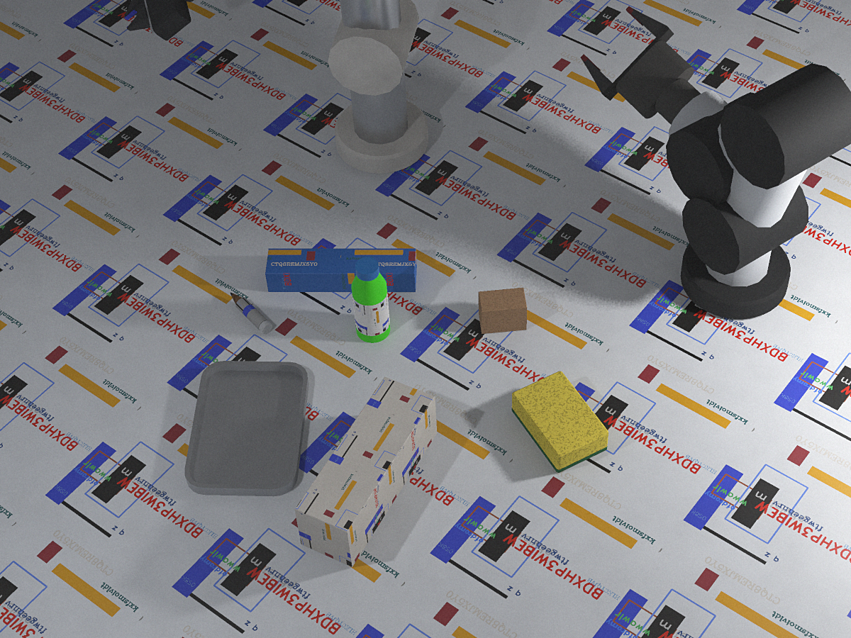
The marker seen at <252, 314> sits 6.7 ft from the camera.
Pixel <445, 172> sits 7.3 ft from the camera.
Pixel <89, 98> sits 7.8 ft from the camera.
The box seen at <502, 310> sits 6.6 ft from the camera.
The sponge seen at <559, 421> sits 6.2 ft from the camera.
Pixel <638, 108> sits 6.6 ft from the camera.
